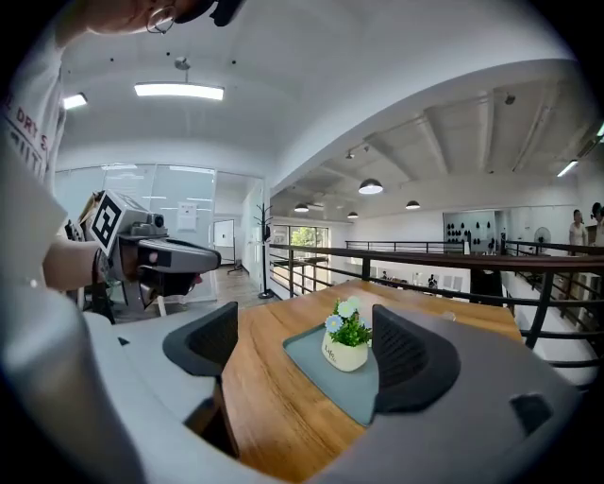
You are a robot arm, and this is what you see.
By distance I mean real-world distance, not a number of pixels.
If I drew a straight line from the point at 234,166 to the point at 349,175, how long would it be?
about 3.85 m

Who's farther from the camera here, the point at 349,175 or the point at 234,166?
the point at 349,175

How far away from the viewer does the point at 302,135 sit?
about 1.90 m

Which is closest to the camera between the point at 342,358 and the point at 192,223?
the point at 342,358

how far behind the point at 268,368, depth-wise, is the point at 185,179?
about 1.67 m

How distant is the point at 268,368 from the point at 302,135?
about 2.50 m

